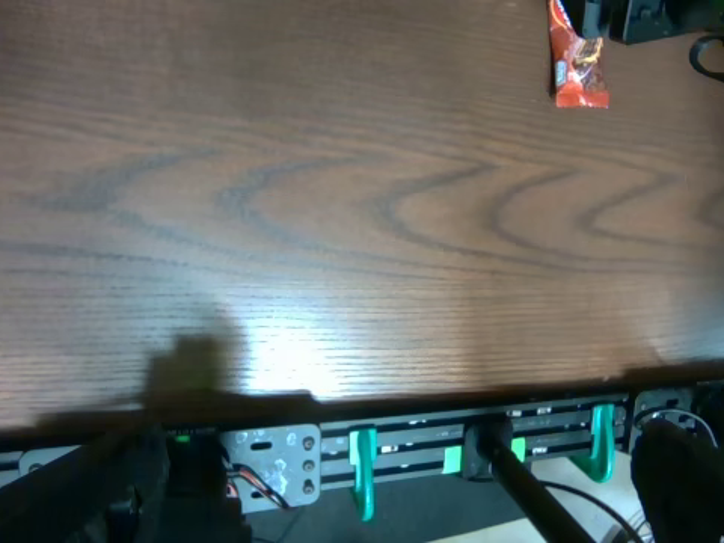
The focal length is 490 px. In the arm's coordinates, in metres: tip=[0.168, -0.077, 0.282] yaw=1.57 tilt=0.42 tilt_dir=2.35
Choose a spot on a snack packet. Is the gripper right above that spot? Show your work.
Snack packet: at (581, 91)
Spot straight below the gripper: (278, 255)
Offset right in the image ~ 0.253 m
Offset up in the image ~ 0.136 m
Image right, in the arm's axes = (cos(yaw), sin(yaw)) = (cos(1.57), sin(1.57)) = (0.001, 1.000)
Image up, in the arm's axes = (-sin(yaw), cos(yaw)) = (-1.000, 0.001)
Move = offset right * image right + offset up * image up = 0.253 * (0.001, 1.000) + 0.136 * (-1.000, 0.001) = (-0.136, 0.253) m
Target = tip + move = (0.168, -0.077) + (-0.136, 0.253) = (0.032, 0.176) m
Length of the move = sqrt((-0.136)**2 + 0.253**2) = 0.287 m
Lined up (within 0.02 m)? 0.287 >= 0.02, so no
